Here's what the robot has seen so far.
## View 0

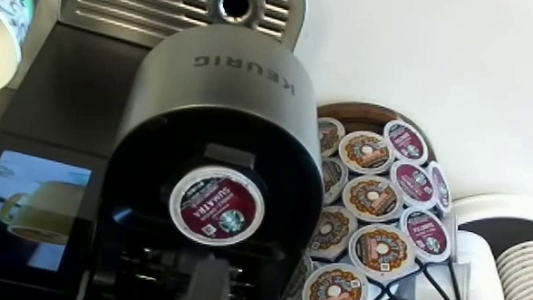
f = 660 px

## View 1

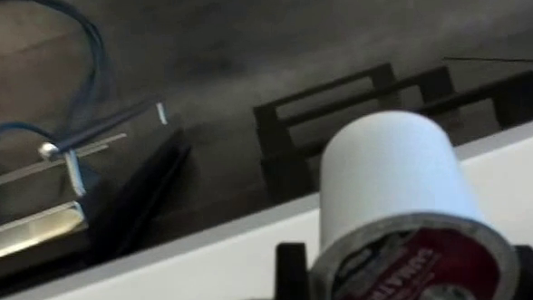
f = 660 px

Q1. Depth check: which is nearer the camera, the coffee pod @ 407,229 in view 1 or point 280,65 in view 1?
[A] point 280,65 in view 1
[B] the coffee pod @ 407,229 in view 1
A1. B

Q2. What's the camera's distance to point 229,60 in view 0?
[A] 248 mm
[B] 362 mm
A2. B

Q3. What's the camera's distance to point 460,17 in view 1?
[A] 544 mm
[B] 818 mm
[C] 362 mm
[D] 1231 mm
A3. D

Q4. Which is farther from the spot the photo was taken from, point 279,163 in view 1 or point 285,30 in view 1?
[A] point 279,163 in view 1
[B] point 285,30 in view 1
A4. B

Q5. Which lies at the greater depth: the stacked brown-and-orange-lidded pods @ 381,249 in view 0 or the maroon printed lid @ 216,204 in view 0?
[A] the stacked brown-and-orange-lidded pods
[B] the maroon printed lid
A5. A

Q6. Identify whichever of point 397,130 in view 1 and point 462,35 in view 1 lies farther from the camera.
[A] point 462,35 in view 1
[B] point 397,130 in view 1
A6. A

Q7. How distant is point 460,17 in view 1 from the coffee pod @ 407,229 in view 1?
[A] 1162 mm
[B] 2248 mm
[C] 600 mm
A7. A

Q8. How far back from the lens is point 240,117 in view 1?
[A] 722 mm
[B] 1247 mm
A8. B

